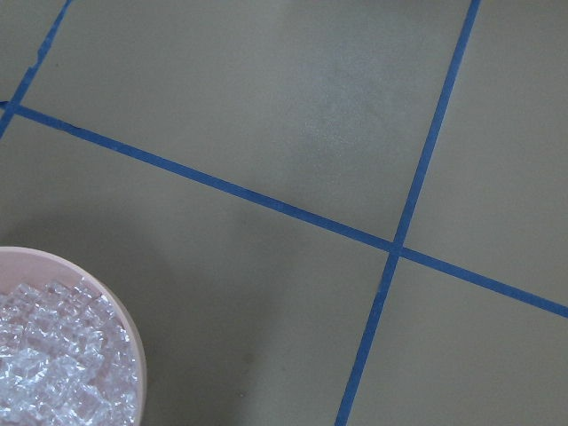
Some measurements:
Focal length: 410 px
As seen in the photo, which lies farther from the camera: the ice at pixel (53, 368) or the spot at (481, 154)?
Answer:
The spot at (481, 154) is farther.
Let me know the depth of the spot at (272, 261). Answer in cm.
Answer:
I'd say 38.5 cm.
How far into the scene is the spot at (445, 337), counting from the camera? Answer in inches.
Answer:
It's roughly 14.9 in from the lens.
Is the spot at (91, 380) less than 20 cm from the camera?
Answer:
no
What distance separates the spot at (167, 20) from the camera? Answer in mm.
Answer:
The depth is 429 mm.
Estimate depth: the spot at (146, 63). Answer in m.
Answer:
Around 0.419 m.
